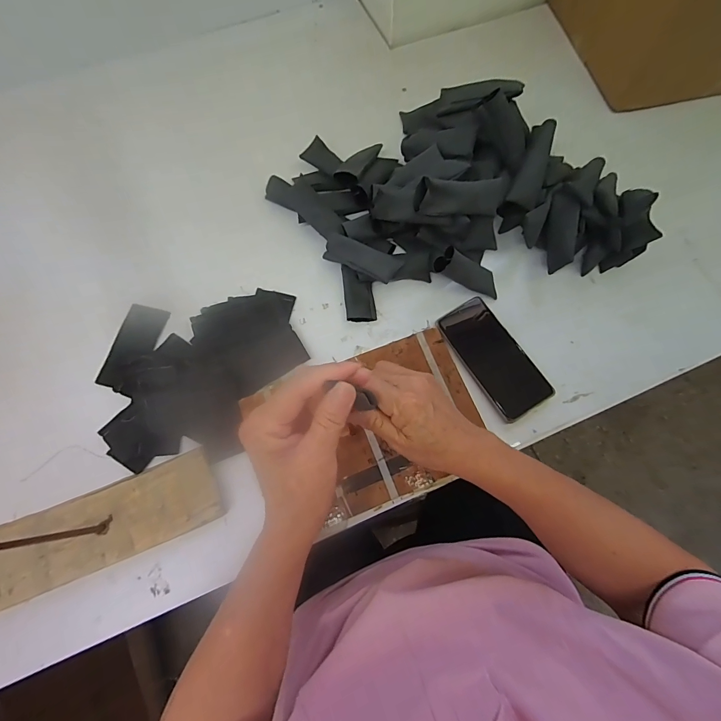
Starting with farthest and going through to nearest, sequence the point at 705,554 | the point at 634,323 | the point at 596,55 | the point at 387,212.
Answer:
the point at 705,554 > the point at 596,55 > the point at 634,323 > the point at 387,212

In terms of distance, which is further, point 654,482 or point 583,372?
point 654,482

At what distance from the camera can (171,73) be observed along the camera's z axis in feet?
2.124

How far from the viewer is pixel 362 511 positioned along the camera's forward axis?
421 millimetres

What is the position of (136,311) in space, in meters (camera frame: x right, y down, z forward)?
(-0.312, -0.068, 0.507)

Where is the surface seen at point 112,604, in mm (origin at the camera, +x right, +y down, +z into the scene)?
(-272, 267, 398)

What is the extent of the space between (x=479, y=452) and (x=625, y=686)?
0.158 metres

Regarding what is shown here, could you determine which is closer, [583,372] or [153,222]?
[583,372]

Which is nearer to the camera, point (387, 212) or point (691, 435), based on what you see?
point (387, 212)

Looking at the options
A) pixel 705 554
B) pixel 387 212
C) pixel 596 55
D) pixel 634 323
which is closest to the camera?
pixel 387 212

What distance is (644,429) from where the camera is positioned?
1.189 meters

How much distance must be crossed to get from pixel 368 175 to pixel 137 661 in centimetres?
121.2

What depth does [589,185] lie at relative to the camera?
0.474 meters

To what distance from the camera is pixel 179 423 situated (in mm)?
455

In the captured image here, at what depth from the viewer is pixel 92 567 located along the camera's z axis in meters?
0.395

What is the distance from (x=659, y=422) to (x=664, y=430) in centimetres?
3.1

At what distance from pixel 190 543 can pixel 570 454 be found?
3.840ft

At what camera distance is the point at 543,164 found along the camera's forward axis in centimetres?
46.8

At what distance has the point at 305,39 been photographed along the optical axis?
26.28 inches

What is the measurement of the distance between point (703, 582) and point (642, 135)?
2.085ft

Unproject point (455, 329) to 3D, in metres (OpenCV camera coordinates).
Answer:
(0.127, -0.041, 0.485)

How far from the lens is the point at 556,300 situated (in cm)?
50.7

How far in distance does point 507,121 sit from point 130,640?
52.37 inches
